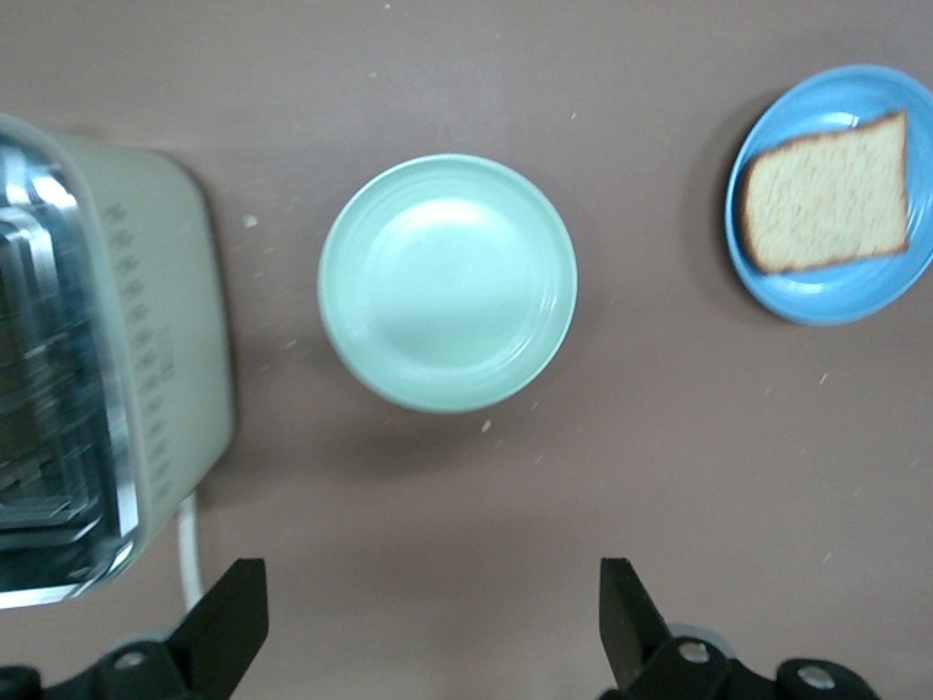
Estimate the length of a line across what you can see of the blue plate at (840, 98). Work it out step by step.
Physical size ≈ 20.2 cm
Edge pixels: (829, 70), (829, 324)
Apparent size = 324 - 70 = 254 px
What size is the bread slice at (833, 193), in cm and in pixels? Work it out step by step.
Physical size ≈ 13.6 cm
Edge pixels: (740, 211), (903, 181)
Apparent size = sqrt((903 - 740)^2 + (211 - 181)^2) = 166 px
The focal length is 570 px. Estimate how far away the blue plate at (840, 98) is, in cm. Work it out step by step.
Depth = focal length * physical size / apparent size = 570 * 20.2 / 254 = 45.3 cm
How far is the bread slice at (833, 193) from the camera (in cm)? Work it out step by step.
Depth = focal length * physical size / apparent size = 570 * 13.6 / 166 = 46.7 cm
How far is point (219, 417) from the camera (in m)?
0.421
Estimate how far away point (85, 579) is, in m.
0.302
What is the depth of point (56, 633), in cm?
50.6
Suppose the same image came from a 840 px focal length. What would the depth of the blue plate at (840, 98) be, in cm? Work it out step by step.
Depth = focal length * physical size / apparent size = 840 * 20.2 / 254 = 66.8 cm
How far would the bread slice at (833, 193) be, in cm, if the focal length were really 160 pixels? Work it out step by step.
Depth = focal length * physical size / apparent size = 160 * 13.6 / 166 = 13.1 cm
